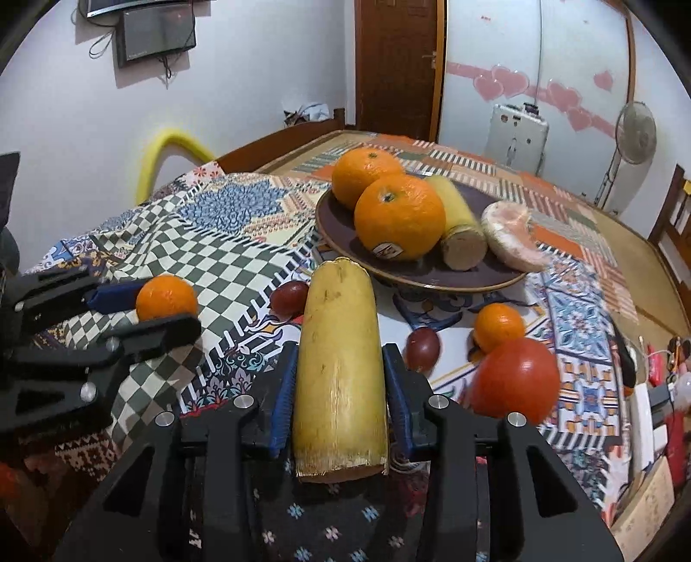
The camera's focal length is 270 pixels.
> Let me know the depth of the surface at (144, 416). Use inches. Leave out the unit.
4.4
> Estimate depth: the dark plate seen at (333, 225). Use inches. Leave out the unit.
8.4
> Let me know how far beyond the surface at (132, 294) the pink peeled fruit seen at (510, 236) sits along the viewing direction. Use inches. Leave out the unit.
1.8
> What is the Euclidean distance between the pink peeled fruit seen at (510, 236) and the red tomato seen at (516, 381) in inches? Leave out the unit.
4.9
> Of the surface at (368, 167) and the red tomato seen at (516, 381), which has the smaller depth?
red tomato seen at (516, 381)
